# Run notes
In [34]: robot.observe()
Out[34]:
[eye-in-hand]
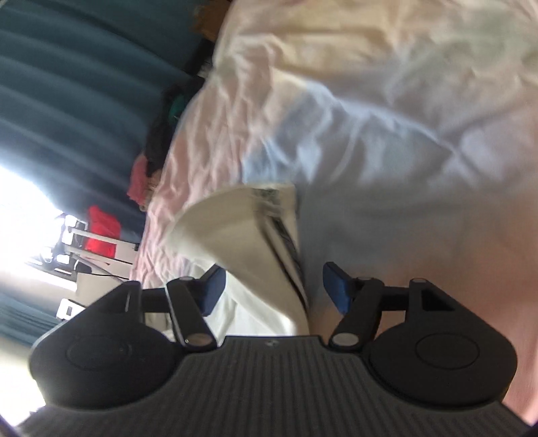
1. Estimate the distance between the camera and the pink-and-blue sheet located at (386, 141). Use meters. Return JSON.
{"result_m": 0.187}
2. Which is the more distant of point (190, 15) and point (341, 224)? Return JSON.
{"result": "point (190, 15)"}
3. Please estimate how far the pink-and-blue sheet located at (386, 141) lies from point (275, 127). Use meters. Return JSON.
{"result_m": 0.167}
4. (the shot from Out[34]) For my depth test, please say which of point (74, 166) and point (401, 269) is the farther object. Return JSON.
{"result": "point (74, 166)"}
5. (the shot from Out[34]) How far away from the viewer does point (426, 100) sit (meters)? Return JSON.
{"result_m": 0.168}
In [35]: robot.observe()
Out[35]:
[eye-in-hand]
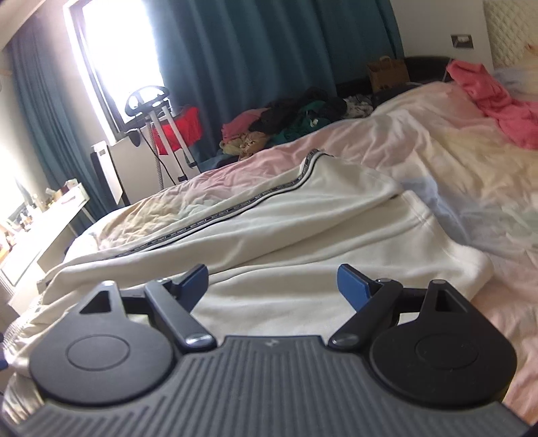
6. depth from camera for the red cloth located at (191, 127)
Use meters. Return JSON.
{"result_m": 1.298}
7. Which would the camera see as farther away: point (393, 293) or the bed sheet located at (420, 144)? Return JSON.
{"result": "bed sheet located at (420, 144)"}
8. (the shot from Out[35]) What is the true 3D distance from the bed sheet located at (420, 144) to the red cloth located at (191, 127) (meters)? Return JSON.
{"result_m": 1.168}
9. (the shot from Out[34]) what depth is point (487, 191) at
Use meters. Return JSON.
{"result_m": 0.120}
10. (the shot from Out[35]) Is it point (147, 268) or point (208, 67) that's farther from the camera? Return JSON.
{"result": "point (208, 67)"}
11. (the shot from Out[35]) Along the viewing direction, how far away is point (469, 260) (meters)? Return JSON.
{"result_m": 0.231}
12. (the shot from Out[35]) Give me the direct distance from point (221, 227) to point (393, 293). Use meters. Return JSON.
{"result_m": 0.454}
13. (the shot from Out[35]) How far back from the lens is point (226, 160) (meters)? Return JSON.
{"result_m": 1.439}
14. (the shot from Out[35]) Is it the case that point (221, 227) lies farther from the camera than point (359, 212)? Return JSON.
{"result": true}
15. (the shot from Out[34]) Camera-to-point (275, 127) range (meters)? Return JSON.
{"result_m": 0.319}
